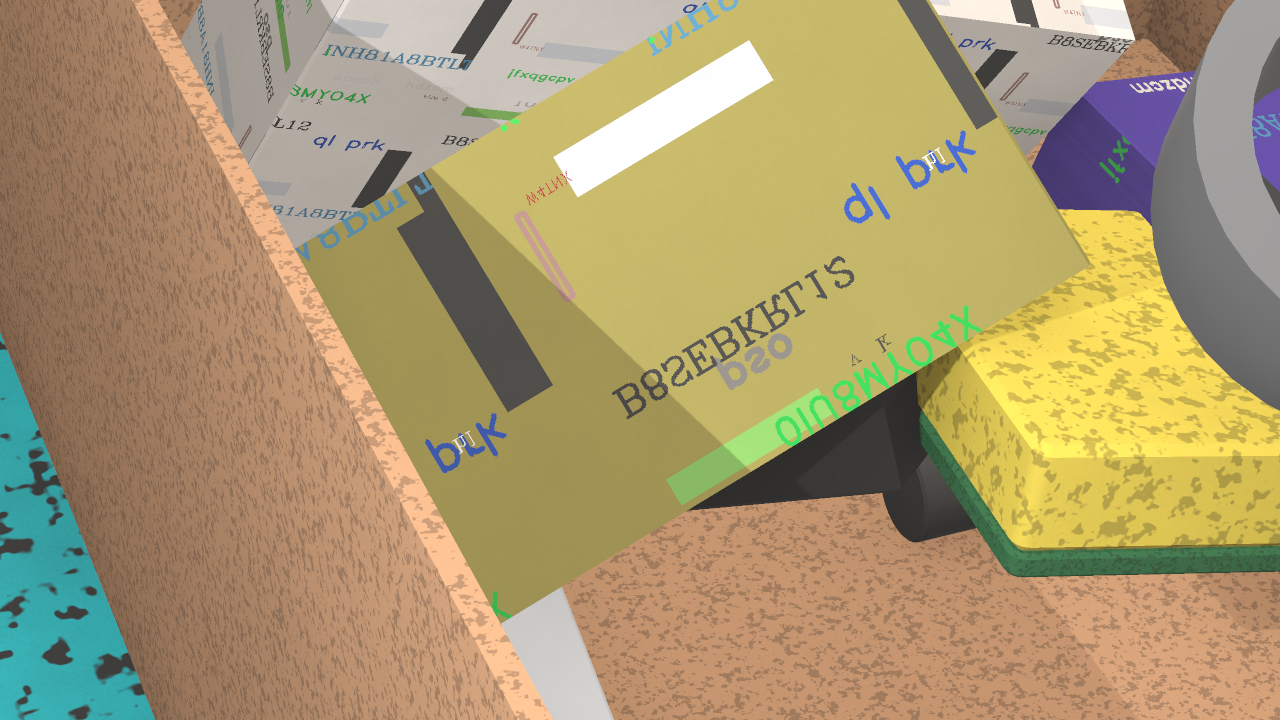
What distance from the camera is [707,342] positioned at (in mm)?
655

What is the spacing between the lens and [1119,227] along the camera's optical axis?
72.9 cm

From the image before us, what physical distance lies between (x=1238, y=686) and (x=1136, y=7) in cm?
31.9

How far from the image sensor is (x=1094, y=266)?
707 millimetres

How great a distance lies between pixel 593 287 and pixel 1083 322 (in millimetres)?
112

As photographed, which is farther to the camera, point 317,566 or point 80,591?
point 80,591

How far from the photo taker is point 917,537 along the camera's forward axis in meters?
0.800

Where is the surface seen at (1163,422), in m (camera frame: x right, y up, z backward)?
(0.110, -0.013, -0.644)

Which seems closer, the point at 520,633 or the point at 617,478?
the point at 617,478

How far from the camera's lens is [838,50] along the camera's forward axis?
660 millimetres

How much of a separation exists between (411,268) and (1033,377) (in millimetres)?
135

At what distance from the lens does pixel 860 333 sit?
0.656 metres

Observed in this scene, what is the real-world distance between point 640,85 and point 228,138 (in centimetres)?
12.9

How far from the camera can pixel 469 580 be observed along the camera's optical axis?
1.502 ft

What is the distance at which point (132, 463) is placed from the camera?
2.308ft

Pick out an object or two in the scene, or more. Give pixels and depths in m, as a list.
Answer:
- box [683,272]: 0.656 m

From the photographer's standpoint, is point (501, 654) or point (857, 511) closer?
point (501, 654)

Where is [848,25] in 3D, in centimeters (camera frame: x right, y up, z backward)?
(4.5, 7.2, -66.0)
